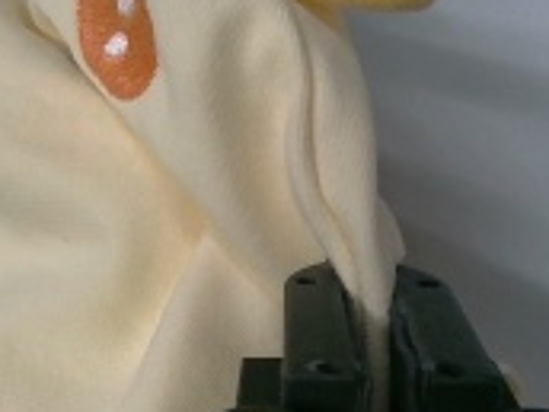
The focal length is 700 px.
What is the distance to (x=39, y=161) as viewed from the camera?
0.150 meters

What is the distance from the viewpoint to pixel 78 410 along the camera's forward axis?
134 millimetres

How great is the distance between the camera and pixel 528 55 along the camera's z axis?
0.564 ft

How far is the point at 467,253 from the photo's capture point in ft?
0.499

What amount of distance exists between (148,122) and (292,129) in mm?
29

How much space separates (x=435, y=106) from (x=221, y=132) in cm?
8.8

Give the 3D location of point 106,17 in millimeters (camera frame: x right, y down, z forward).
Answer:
(-30, -33, 128)

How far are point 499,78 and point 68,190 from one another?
10.5 cm

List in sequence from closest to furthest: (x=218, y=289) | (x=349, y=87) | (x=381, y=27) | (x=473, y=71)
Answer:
1. (x=349, y=87)
2. (x=218, y=289)
3. (x=473, y=71)
4. (x=381, y=27)

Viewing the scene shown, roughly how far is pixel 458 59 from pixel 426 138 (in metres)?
0.025

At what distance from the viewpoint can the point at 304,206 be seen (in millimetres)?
97

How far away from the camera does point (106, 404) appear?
133 mm

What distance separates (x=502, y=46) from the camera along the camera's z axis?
17.6 cm

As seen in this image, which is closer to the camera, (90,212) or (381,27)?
(90,212)

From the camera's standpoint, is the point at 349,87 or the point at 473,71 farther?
the point at 473,71

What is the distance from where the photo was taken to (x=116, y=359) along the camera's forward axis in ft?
0.450

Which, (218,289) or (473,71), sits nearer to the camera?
(218,289)

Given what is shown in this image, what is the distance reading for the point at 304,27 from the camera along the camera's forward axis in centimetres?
9.9

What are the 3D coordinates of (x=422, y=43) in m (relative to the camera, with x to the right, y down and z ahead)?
(0.039, -0.043, 0.187)

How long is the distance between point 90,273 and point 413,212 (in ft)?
0.244

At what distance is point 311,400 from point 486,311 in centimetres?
8.2

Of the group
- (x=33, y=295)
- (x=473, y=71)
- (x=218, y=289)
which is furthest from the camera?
(x=473, y=71)

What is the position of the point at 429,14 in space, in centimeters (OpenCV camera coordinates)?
(4.2, -5.1, 19.2)
